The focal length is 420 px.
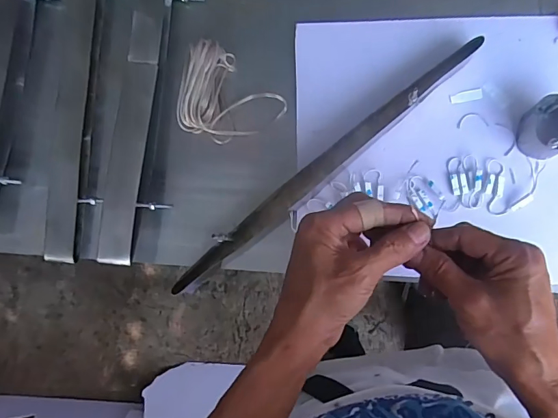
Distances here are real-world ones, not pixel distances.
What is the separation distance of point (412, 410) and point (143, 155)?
0.417 m

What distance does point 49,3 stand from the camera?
62.8cm

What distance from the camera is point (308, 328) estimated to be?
11.00 inches

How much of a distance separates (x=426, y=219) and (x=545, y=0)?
0.414 meters

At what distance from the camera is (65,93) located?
0.590 metres

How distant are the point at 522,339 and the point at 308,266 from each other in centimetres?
14.5

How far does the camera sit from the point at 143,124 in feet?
1.811

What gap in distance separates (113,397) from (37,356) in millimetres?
284

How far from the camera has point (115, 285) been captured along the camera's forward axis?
1380mm

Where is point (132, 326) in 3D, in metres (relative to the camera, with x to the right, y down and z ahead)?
(-0.448, 0.364, 1.373)

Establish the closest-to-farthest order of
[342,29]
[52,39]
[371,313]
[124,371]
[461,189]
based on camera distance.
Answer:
[461,189] → [342,29] → [52,39] → [371,313] → [124,371]

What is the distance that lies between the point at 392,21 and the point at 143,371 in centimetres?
125.4

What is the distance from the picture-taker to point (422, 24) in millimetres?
528

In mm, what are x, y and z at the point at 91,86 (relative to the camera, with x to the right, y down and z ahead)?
(-245, -163, 589)

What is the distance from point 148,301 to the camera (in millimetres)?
1363

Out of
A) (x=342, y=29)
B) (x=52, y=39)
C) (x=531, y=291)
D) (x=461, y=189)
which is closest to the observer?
(x=531, y=291)

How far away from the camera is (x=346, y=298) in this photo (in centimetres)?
27.9

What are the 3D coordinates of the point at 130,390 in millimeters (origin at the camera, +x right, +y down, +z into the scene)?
(-451, 562, 1371)

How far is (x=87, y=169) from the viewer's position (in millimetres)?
586

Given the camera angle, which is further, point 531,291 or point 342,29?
point 342,29

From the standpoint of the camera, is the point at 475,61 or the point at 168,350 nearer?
the point at 475,61

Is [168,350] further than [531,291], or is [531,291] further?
[168,350]

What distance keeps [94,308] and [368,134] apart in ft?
3.925
